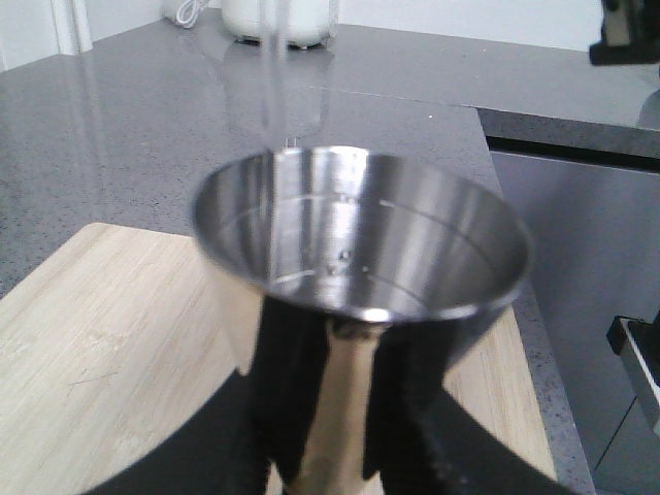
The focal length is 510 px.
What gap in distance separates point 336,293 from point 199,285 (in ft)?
0.582

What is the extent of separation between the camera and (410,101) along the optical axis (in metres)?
0.725

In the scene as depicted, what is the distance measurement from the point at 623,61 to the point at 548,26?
113.0cm

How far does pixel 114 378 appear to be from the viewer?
0.232 meters

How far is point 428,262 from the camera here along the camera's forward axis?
0.410ft

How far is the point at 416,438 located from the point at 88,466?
167 mm

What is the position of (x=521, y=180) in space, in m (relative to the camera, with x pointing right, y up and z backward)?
(0.285, 0.069, -0.763)

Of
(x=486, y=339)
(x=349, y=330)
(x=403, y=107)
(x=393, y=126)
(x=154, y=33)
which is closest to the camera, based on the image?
(x=349, y=330)

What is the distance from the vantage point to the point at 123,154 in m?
0.486

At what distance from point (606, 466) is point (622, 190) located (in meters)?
0.588

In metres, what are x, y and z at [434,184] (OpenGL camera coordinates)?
(0.024, 0.010, -0.118)

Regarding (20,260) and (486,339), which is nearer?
(486,339)

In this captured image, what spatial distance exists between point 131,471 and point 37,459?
16.9 cm

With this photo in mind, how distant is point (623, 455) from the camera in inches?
38.38

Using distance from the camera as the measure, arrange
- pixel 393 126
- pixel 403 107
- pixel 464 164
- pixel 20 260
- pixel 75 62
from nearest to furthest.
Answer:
1. pixel 20 260
2. pixel 464 164
3. pixel 393 126
4. pixel 403 107
5. pixel 75 62

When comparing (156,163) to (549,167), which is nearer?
(156,163)

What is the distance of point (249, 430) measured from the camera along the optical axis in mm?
78

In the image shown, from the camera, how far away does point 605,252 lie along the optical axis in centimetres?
79.7

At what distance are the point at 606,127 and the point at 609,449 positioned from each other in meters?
0.636

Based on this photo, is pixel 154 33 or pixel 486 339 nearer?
pixel 486 339

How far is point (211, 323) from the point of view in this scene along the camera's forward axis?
268 mm

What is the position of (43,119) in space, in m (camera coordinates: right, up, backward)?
(-0.305, 0.115, -0.547)

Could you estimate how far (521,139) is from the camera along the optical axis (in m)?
0.732
